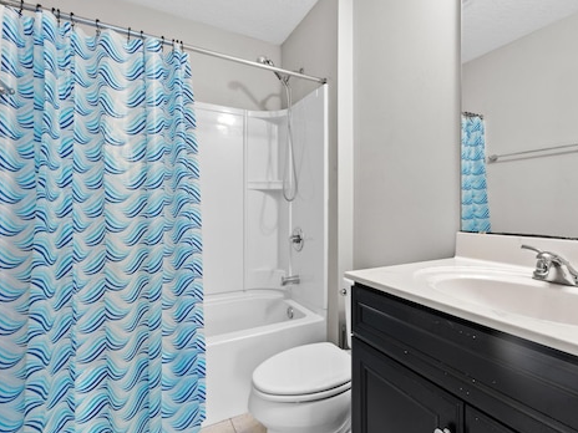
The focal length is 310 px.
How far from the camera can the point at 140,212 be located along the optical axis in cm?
147

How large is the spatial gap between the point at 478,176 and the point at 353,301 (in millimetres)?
677

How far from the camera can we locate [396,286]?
774 millimetres

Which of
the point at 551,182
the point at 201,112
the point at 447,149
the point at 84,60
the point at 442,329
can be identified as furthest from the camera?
the point at 201,112

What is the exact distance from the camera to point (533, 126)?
0.94 m

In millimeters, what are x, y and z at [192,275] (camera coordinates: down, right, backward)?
(274, -444, -1511)

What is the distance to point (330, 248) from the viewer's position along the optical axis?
71.4 inches

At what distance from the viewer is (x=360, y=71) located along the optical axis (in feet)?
5.41

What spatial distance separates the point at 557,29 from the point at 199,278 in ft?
5.43

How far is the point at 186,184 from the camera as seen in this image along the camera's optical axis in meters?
1.51

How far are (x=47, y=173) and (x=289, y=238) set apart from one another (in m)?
1.44

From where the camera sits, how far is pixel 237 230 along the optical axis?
2.39m

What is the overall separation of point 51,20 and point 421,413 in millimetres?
1890

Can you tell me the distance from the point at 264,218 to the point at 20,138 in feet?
4.91

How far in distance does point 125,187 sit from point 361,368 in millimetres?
1231

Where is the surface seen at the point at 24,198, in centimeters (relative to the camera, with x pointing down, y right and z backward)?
(-7, -102, -130)

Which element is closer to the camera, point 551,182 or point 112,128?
point 551,182

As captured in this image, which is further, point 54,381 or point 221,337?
point 221,337

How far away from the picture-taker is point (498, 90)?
3.39 ft

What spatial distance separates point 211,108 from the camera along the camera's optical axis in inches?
88.0

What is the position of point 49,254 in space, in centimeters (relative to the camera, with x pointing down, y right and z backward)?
(14, -92, -129)

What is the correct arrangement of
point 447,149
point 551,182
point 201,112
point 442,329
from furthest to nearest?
point 201,112 > point 447,149 > point 551,182 > point 442,329

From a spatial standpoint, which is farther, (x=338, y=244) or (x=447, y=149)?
(x=338, y=244)
